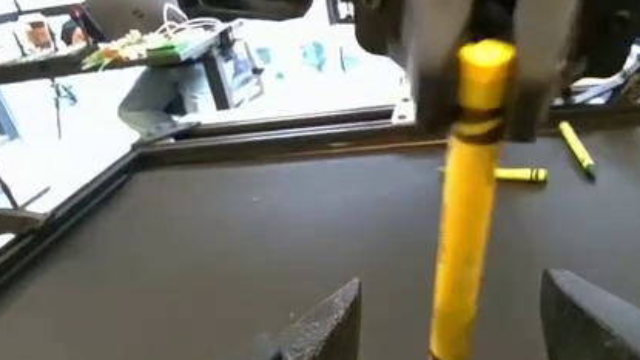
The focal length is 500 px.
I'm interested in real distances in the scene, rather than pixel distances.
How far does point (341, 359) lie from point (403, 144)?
41.5 cm

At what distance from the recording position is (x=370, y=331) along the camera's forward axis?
0.899 ft

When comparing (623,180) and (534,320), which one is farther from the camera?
(623,180)

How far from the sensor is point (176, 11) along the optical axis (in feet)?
6.477

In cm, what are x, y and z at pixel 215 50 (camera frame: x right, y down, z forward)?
(-39.2, -49.4, 201.9)

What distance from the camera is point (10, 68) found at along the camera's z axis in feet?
6.165

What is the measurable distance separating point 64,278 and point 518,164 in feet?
1.195

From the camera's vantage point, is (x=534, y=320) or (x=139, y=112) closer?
(x=534, y=320)

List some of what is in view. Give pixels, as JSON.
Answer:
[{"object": "yellow crayon", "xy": [464, 217]}]

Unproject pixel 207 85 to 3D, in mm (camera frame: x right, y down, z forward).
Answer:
(-471, -400, 2254)

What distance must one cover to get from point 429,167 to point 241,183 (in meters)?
0.174

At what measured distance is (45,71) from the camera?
6.079 feet

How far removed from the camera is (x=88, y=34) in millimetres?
2051

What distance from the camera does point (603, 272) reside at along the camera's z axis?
0.271m

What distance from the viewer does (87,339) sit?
1.060 feet

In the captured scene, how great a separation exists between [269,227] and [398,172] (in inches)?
4.84

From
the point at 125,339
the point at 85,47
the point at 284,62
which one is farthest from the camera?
the point at 284,62

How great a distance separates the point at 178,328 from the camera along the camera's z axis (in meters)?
0.313
